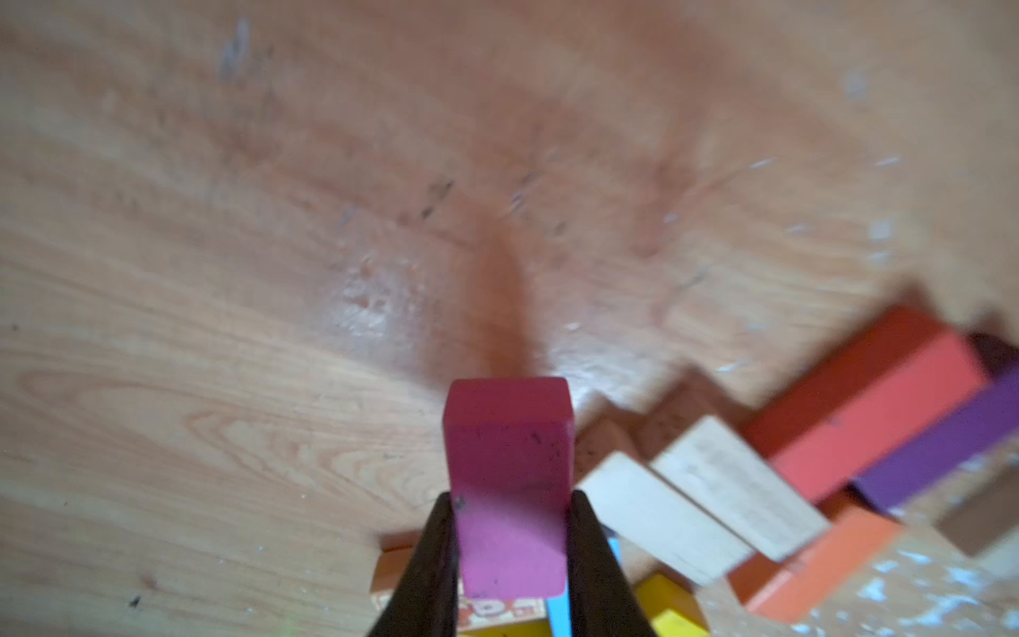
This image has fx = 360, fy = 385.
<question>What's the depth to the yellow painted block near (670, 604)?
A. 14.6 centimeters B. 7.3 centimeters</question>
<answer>A</answer>
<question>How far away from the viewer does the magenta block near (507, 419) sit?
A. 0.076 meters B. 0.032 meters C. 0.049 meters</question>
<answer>A</answer>
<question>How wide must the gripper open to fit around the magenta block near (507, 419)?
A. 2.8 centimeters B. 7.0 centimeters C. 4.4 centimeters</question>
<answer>A</answer>
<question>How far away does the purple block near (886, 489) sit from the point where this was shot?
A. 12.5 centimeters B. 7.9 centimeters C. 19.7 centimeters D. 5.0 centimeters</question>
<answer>A</answer>
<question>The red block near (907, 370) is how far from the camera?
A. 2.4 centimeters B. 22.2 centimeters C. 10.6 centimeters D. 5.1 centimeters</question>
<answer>C</answer>
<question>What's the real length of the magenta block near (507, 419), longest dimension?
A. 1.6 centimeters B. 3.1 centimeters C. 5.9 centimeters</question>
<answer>C</answer>
